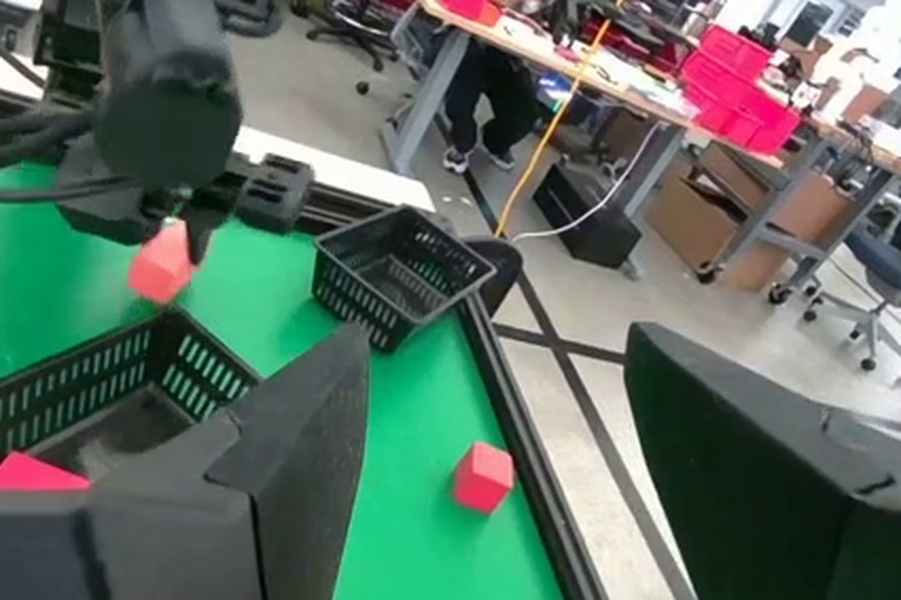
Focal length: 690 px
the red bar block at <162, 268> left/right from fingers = 19.4 centimeters to the left
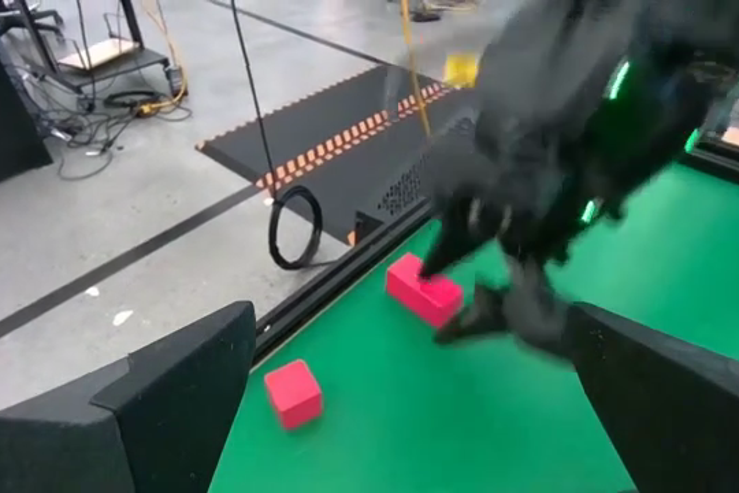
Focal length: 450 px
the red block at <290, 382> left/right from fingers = 6.4 centimeters to the left
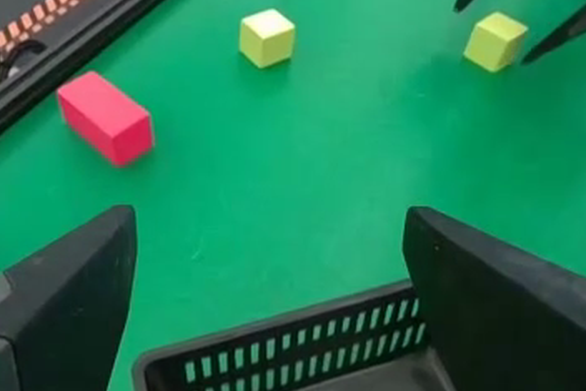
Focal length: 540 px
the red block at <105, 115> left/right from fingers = 8.5 centimeters to the left
